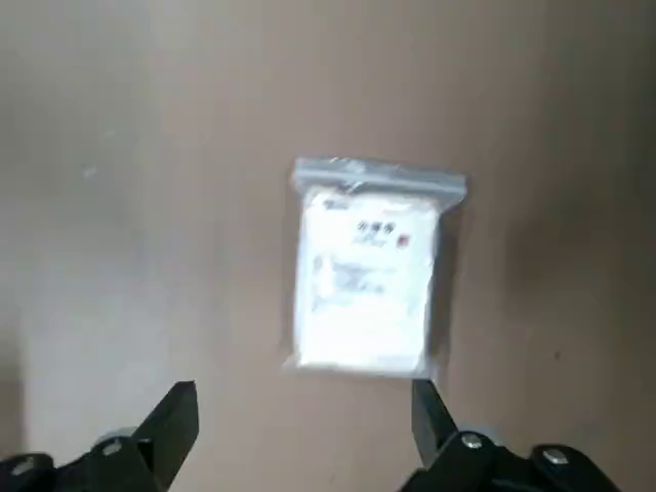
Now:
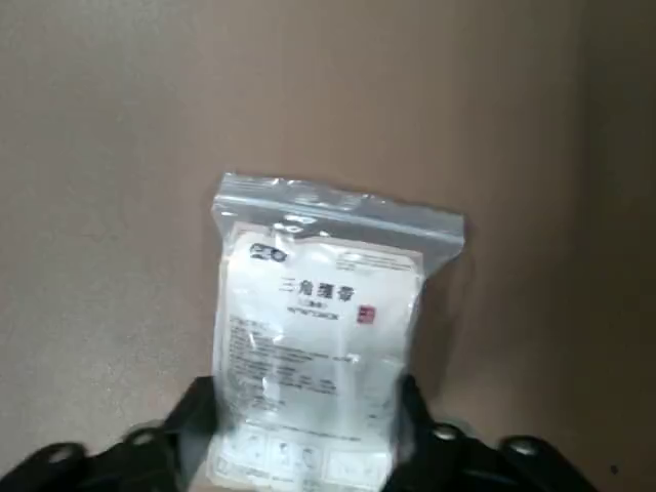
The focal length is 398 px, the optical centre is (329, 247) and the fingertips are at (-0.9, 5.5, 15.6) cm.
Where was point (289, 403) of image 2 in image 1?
[354, 302]
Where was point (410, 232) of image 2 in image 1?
[429, 187]
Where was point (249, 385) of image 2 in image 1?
[326, 294]
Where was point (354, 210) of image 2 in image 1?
[390, 174]
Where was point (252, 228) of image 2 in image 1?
[323, 189]
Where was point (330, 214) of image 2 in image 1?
[374, 178]
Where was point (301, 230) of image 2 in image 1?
[356, 189]
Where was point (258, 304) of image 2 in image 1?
[330, 239]
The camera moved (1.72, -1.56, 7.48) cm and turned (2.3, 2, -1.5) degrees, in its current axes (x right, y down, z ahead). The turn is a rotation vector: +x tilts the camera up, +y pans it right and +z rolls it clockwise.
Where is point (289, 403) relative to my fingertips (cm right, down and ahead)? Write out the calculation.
Match in image 1: (354, 302)
Lens distortion: small
Corrected for the turn = (354, 302) rotated by (-2.3, -2, 1.5) degrees = (339, 319)
Disparity in y = 319 - 403 = -84 px
Pixels from centre = 319 - 247 = 72 px
Depth = (focal length × move down - pixels from centre × move ahead) / disparity = (398 × (-1.56) - 72 × 7.48) / (-84) = (-620.88 - 538.56) / (-84) = -1159.44 / (-84) = 13.8 cm
Right of the camera = (x - centre x) × depth / focal length = (289 - 329) × 13.8 / 398 = -1.4 cm
Down from the camera = (y - centre y) × depth / focal length = (403 - 247) × 13.8 / 398 = 5.4 cm
Offset = (right, down, depth) - fingertips = (-1.4, 5.4, 13.8) - (-0.9, 5.5, 15.6) = (-0.5, -0.1, -1.8) cm
Would closing now pinch that exact spot? yes
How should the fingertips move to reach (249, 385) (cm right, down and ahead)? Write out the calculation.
Match in image 1: (326, 294)
Lens distortion: small
Corrected for the turn = (326, 294) rotated by (-2.3, -2, 1.5) degrees = (311, 310)
Disparity in y = 310 - 385 = -75 px
Pixels from centre = 310 - 247 = 63 px
Depth = (focal length × move down - pixels from centre × move ahead) / disparity = (398 × (-1.56) - 63 × 7.48) / (-75) = (-620.88 - 471.24) / (-75) = -1092.12 / (-75) = 14.6 cm
Right of the camera = (x - centre x) × depth / focal length = (249 - 329) × 14.6 / 398 = -2.9 cm
Down from the camera = (y - centre y) × depth / focal length = (385 - 247) × 14.6 / 398 = 5.1 cm
Offset = (right, down, depth) - fingertips = (-2.9, 5.1, 14.6) - (-0.9, 5.5, 15.6) = (-2.0, -0.4, -1.0) cm
Would closing now pinch that exact spot? maybe
